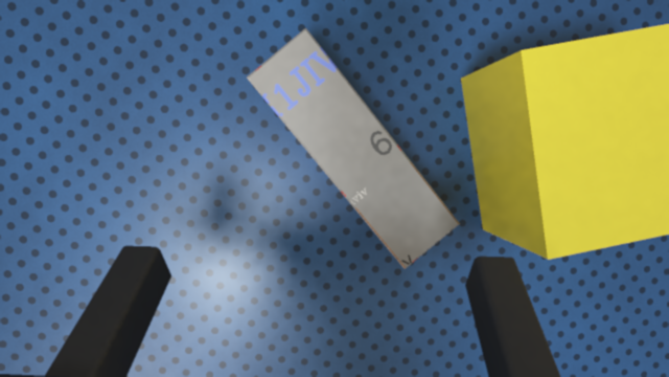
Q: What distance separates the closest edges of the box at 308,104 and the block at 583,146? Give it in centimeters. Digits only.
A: 2
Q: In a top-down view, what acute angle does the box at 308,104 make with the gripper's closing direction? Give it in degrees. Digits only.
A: 50
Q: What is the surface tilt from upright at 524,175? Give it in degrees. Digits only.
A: 0
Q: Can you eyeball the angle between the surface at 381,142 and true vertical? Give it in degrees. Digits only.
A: 90
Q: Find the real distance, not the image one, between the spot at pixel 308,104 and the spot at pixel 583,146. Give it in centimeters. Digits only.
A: 10
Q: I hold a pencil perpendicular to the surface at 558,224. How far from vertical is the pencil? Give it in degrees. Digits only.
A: 0
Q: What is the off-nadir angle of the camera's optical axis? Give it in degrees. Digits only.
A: 7
